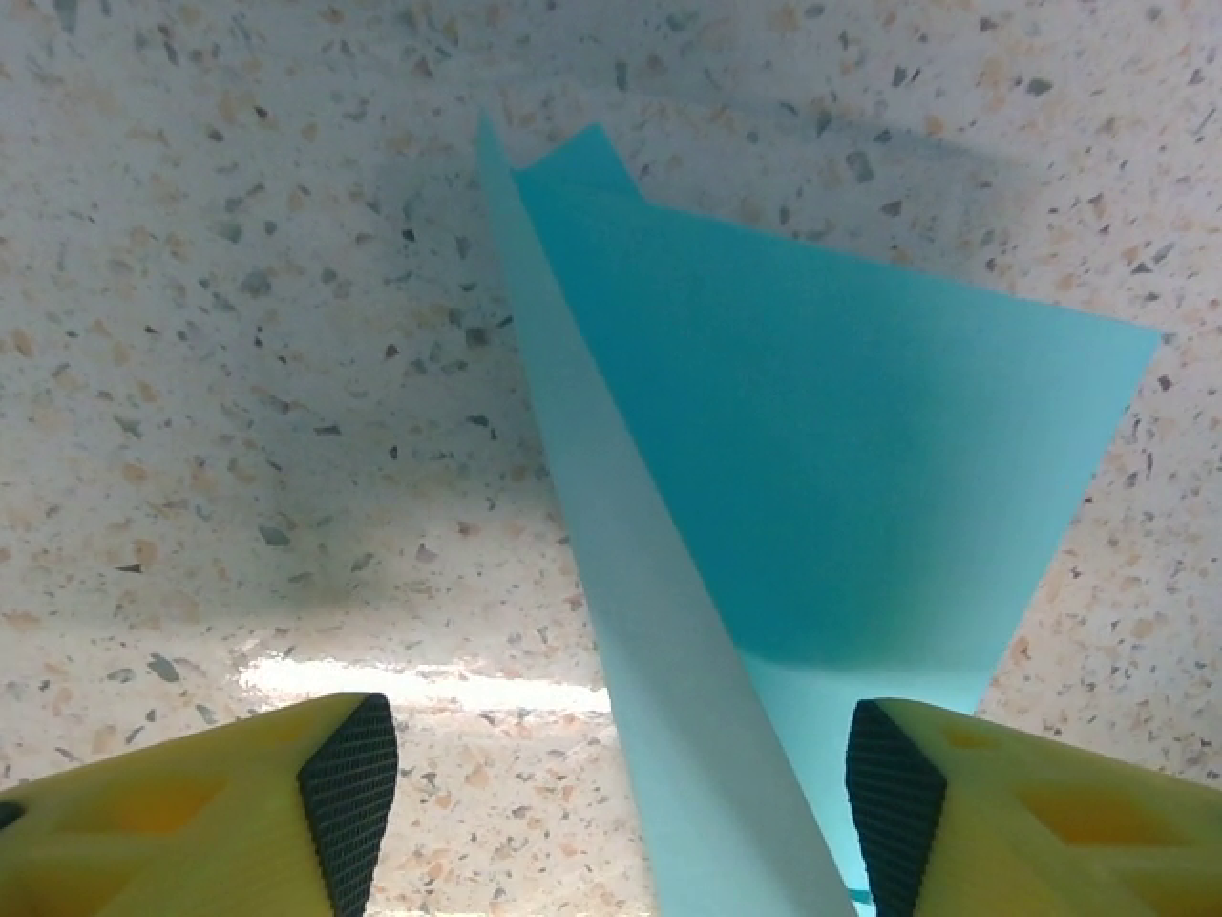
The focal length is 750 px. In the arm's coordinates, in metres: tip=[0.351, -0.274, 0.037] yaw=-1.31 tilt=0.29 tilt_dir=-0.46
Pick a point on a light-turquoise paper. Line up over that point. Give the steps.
Light-turquoise paper: pixel (825, 457)
Going straight down, the gripper lands at: (594, 646)
Error right in the image ~ 0.035 m
Error up in the image ~ 0.029 m
Image right, in the arm's axes = (cos(yaw), sin(yaw)) = (cos(-1.31), sin(-1.31)) = (0.258, -0.966)
Image up, in the arm's axes = (-sin(yaw), cos(yaw)) = (0.966, 0.258)
Move = error right * image right + error up * image up = 0.035 * (0.258, -0.966) + 0.029 * (0.966, 0.258) = (0.037, -0.026) m
Goal = tip + move = (0.351, -0.274) + (0.037, -0.026) = (0.388, -0.300) m
Length of the move = sqrt(0.037**2 + (-0.026)**2) = 0.045 m
Lined up already (within 0.02 m)? 0.045 >= 0.02, so no
